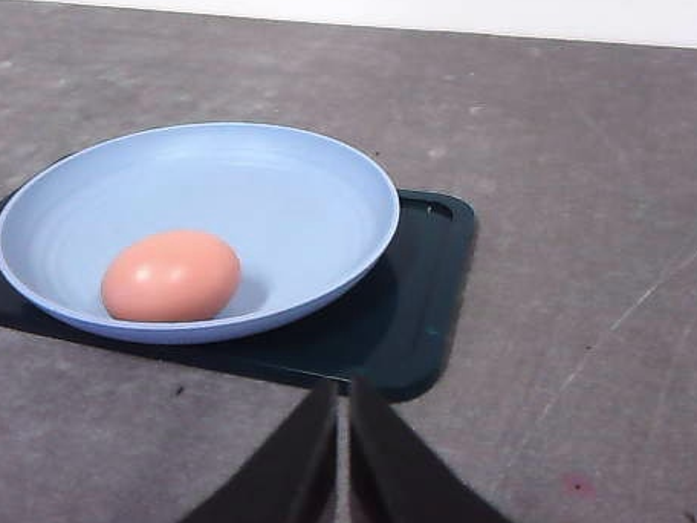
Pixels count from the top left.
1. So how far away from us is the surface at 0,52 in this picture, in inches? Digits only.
25.3
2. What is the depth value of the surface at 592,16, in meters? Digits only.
0.658
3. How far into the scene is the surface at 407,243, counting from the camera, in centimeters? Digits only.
37.4
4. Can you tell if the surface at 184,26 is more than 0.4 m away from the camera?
yep
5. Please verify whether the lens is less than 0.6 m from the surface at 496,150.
yep
